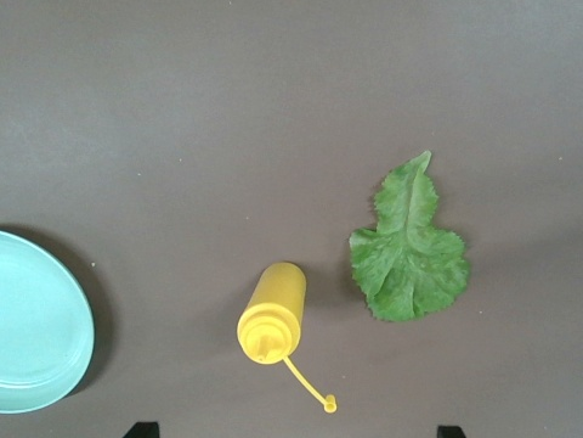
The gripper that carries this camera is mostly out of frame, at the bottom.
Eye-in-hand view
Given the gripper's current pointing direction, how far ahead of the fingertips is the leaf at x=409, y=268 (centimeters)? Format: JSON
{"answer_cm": 31.5}

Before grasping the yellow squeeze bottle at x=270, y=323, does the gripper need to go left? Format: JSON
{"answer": true}

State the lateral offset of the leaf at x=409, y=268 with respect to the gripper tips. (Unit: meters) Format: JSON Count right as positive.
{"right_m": 0.091}

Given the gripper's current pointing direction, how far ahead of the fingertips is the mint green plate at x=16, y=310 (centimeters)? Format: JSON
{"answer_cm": 32.0}

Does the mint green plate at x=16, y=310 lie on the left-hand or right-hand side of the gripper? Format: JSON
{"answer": "left"}

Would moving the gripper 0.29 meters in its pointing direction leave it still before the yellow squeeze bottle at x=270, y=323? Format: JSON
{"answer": false}

